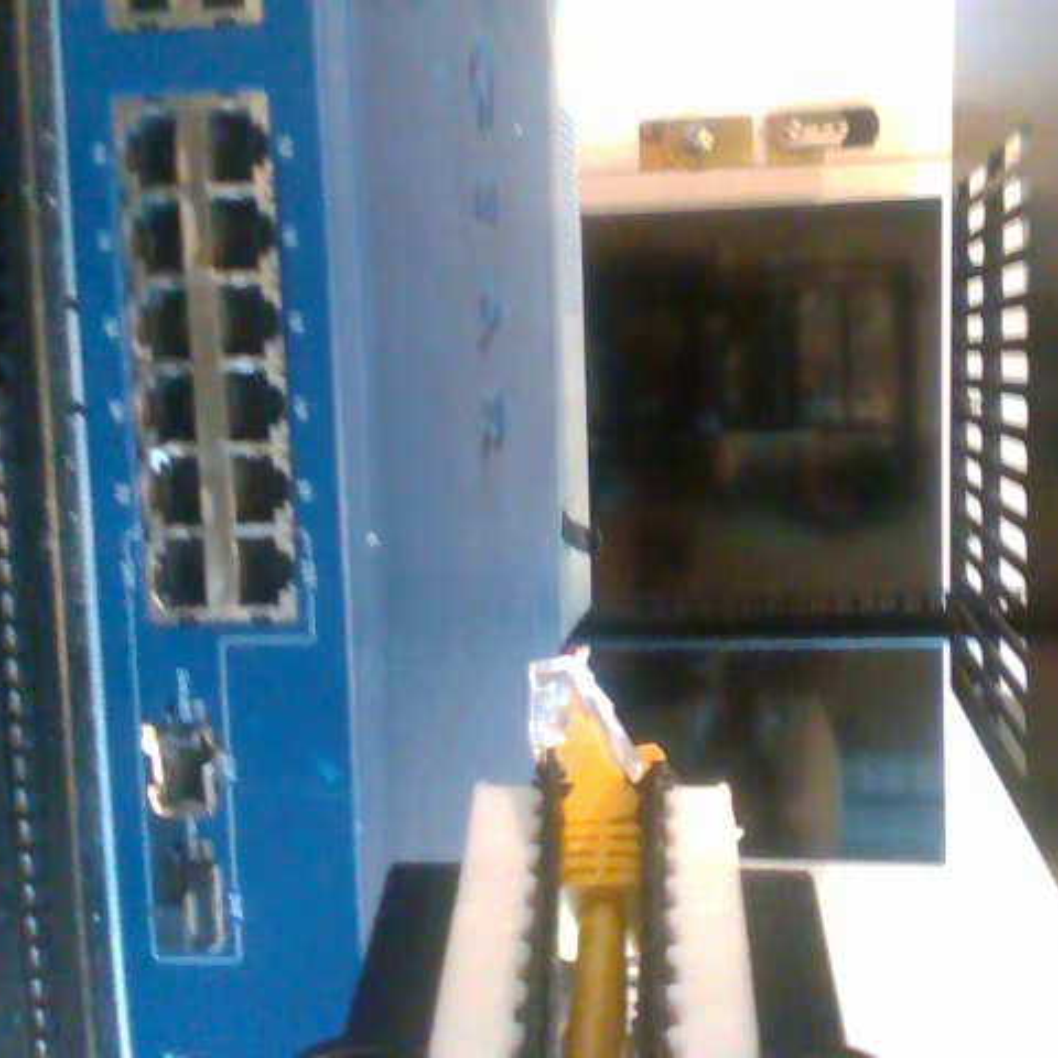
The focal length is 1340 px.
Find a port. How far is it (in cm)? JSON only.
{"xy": [250, 314], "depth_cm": 22.5}
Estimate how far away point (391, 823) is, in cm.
25.4
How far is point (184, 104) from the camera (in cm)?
22.1
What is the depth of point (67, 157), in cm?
22.3
